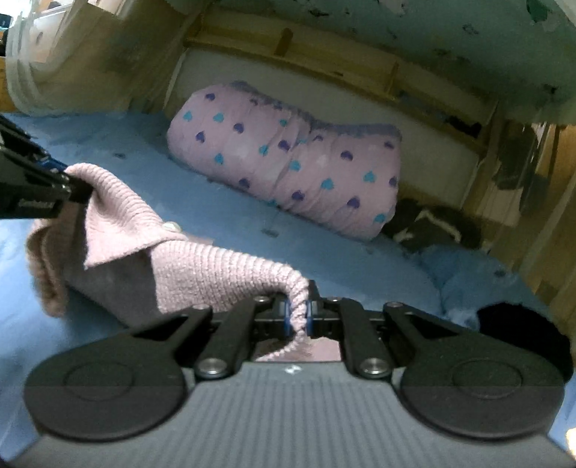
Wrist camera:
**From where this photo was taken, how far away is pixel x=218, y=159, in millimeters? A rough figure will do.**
901 millimeters

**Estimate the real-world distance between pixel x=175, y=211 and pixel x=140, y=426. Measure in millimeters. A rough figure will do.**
622 millimeters

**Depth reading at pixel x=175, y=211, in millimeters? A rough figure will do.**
605 millimeters

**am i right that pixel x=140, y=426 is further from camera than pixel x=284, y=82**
no

